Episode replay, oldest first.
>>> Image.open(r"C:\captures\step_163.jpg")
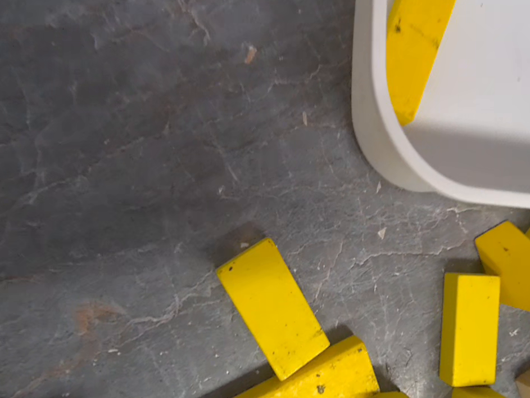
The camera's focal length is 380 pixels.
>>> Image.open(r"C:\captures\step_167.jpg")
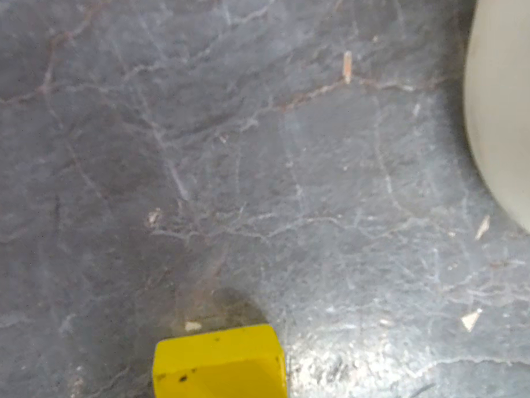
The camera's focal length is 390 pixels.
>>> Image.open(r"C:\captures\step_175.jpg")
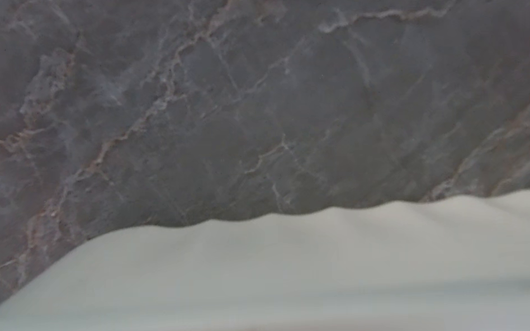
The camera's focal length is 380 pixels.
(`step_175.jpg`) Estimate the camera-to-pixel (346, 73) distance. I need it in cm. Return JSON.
{"value_cm": 9.9}
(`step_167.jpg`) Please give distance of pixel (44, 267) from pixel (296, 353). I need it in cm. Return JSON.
{"value_cm": 6.7}
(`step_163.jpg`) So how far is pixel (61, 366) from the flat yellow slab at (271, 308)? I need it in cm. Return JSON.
{"value_cm": 9.6}
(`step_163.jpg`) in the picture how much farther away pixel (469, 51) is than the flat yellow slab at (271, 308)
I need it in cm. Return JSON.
{"value_cm": 3.1}
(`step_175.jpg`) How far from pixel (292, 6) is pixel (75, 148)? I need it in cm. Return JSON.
{"value_cm": 6.7}
